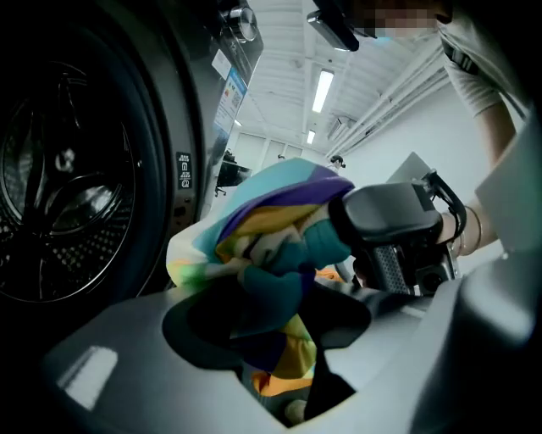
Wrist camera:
**Estimate the camera's range to pixel (367, 132).**
Roughly 2264 mm.

**Compare the depth of pixel (241, 171) and pixel (168, 206). Which is farther?**
Pixel (241, 171).

**how much further back is pixel (253, 110) compared to pixel (172, 200)**
Roughly 3421 mm.

**Of pixel (204, 152) and pixel (295, 109), which one is farther from the camera?**
Pixel (295, 109).

